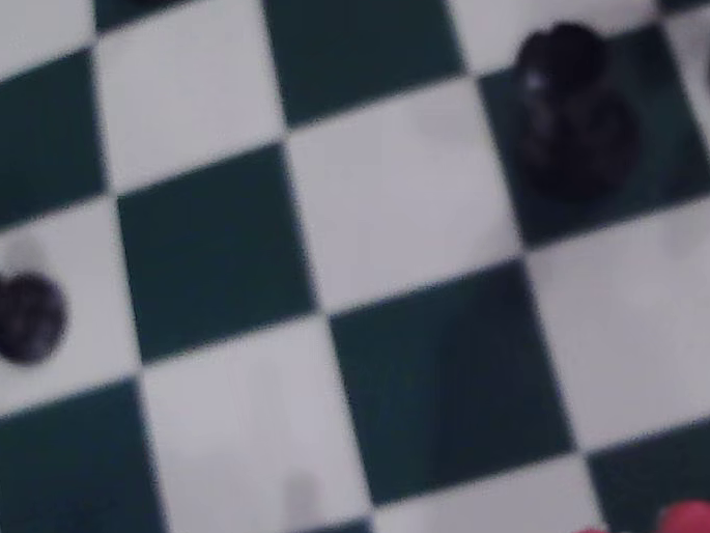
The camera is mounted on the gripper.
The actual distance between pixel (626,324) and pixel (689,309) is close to 0.4 inches.
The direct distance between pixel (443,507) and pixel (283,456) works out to 1.2 inches.
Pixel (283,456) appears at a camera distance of 8.7 inches.
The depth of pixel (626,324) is 8.4 inches.
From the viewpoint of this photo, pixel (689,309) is 8.3 inches away.
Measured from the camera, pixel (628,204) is 8.7 inches away.
